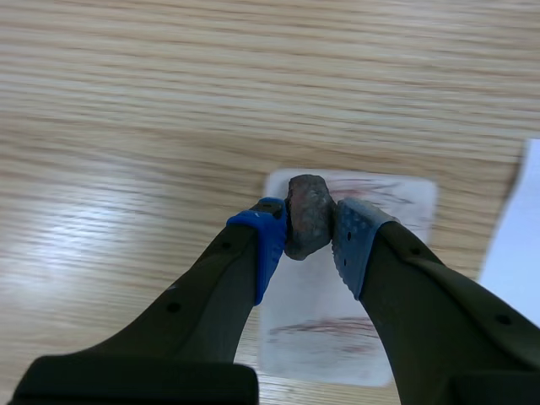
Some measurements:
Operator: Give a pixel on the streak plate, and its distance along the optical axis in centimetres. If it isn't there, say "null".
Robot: (320,337), 14 centimetres
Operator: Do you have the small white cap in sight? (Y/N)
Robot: N
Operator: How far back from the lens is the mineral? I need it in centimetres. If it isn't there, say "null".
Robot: 13 centimetres
